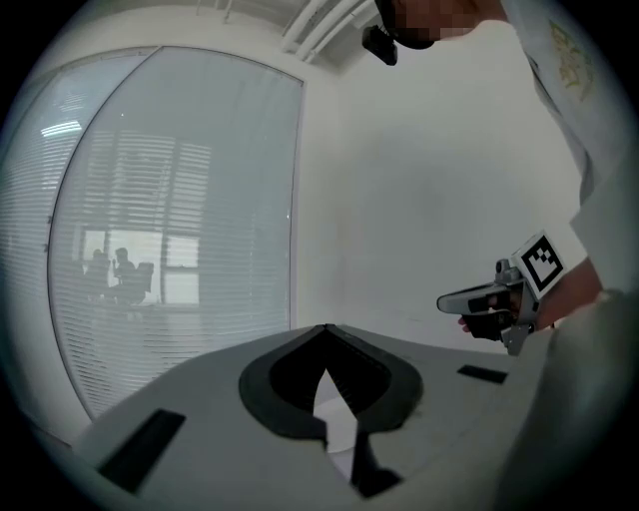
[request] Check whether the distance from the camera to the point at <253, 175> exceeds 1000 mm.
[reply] No.
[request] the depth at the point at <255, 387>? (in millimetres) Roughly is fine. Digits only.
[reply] 42
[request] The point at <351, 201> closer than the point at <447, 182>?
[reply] No.
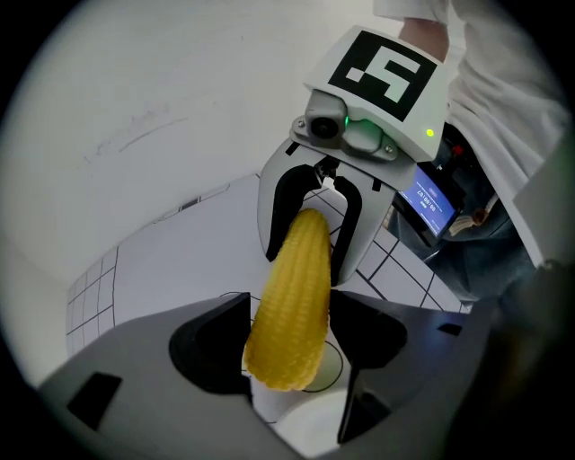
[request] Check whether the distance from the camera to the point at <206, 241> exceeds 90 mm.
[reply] Yes.
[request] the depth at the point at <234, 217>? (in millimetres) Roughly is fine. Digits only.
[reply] 181
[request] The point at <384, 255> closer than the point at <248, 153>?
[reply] Yes.
